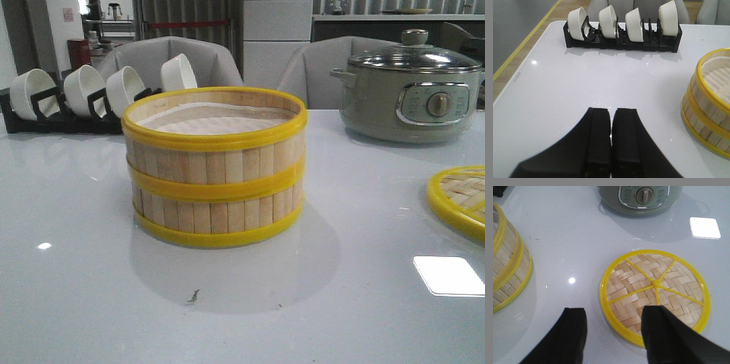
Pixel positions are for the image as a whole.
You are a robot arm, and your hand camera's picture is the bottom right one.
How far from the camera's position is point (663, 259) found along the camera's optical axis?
0.41 metres

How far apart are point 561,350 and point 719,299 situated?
1.308 feet

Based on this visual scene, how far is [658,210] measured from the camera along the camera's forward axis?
482mm

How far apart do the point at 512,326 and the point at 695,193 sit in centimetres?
62.2

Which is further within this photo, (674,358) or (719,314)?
(719,314)

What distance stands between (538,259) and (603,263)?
0.16m

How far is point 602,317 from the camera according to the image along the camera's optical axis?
35.9 cm

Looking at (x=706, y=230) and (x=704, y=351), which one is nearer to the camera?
(x=704, y=351)

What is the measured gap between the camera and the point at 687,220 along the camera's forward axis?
1.691 ft

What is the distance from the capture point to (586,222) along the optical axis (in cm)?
50.7

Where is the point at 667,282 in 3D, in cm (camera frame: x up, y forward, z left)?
(-2.3, 36.3, -11.3)

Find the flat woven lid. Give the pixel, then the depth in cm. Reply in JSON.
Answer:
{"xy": [655, 293], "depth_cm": 34.7}

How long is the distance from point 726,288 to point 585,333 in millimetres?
396

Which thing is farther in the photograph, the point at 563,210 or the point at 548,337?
the point at 563,210

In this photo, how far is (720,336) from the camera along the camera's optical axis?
34.3 cm

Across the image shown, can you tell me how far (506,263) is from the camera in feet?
1.08

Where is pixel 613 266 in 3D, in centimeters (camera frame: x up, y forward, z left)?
(0.9, 40.2, -0.7)

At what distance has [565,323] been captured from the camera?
0.309 feet
